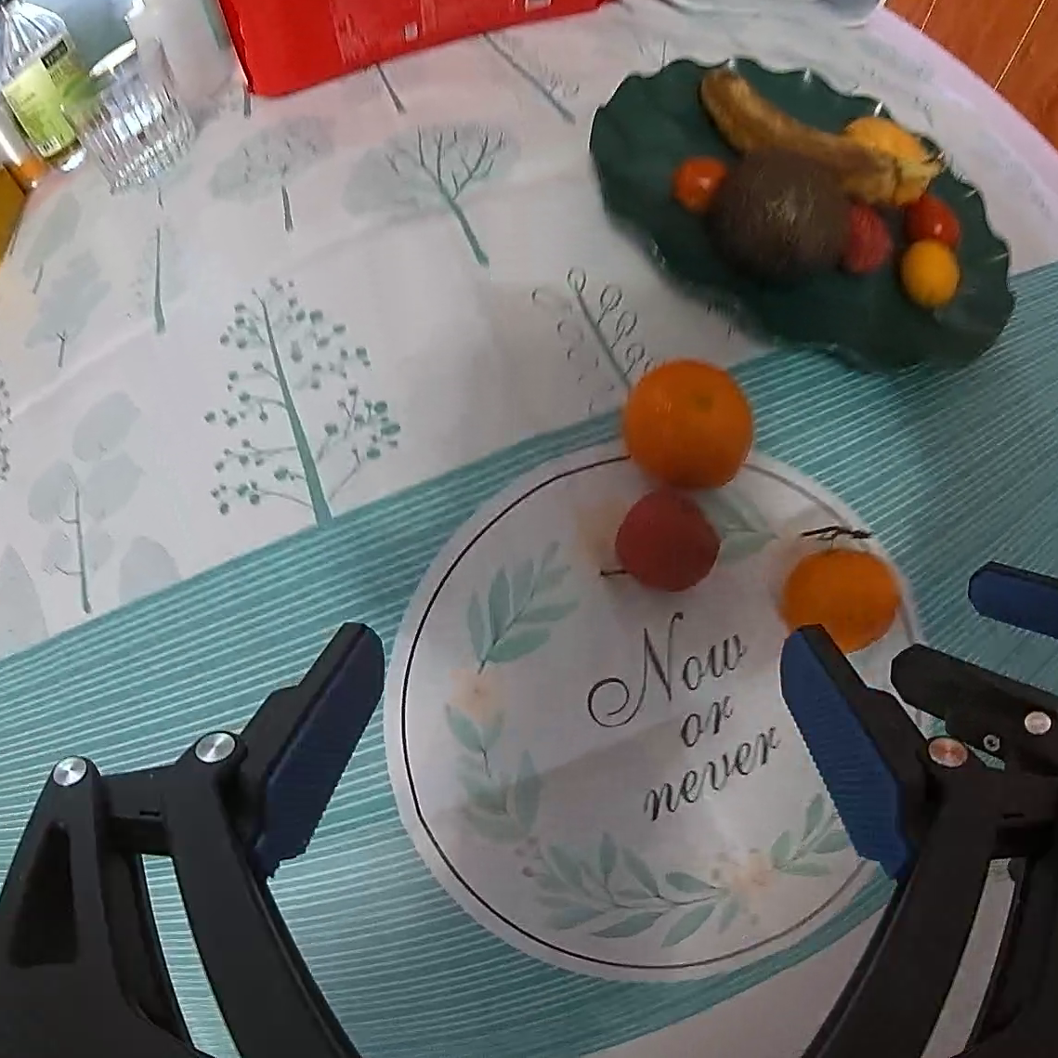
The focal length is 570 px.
**Question:** Approaching the dark red fruit seen at <663, 544> to sweep it apart from the yellow fruit seen at <927, 267>: come at it from the right or left, in camera terms?
**Answer:** Right.

**Question:** If a tool sweeps the dark red fruit seen at <663, 544> leftward in the camera image, does the dark red fruit seen at <663, 544> get closer to the yellow fruit seen at <927, 267>?
**Answer:** No.

**Question:** Centered and lined up on top of the yellow fruit seen at <927, 267>, would the avocado extend past both ends of it?
**Answer:** Yes.

**Question:** If the image were displayed upside down on a monitor, which of the avocado or the dark red fruit seen at <663, 544> would a viewer see further down the screen?
**Answer:** The avocado.

